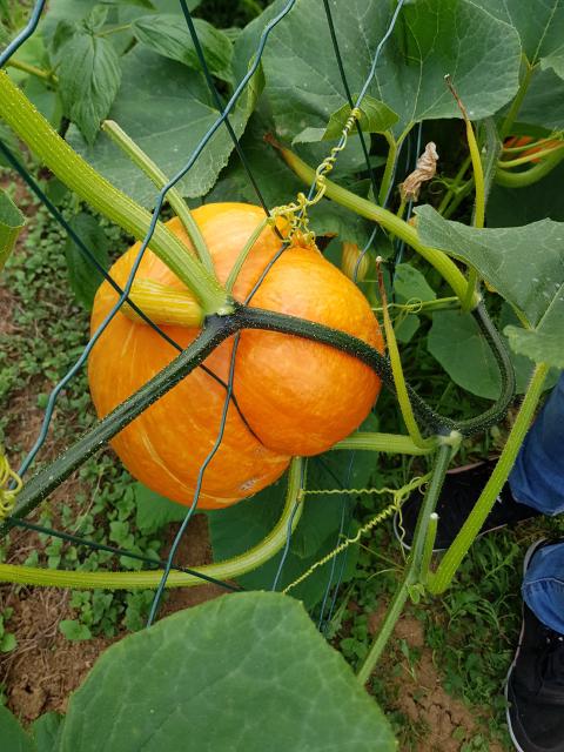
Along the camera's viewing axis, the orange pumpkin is 39 inches out.
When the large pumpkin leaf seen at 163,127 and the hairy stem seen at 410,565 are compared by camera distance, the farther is the large pumpkin leaf.
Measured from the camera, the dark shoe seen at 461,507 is 59 inches away.
